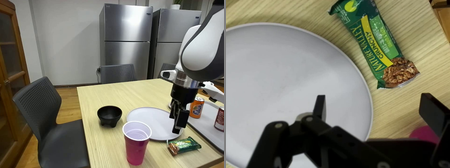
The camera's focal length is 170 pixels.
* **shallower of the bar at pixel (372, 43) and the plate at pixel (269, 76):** The bar
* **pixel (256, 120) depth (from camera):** 27.1 centimetres
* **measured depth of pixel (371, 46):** 19.8 centimetres
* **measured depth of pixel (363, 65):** 23.6 centimetres
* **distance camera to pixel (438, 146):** 7.9 centimetres
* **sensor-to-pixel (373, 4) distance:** 18.2 centimetres
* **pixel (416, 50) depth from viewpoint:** 22.6 centimetres
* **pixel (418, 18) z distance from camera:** 20.9 centimetres
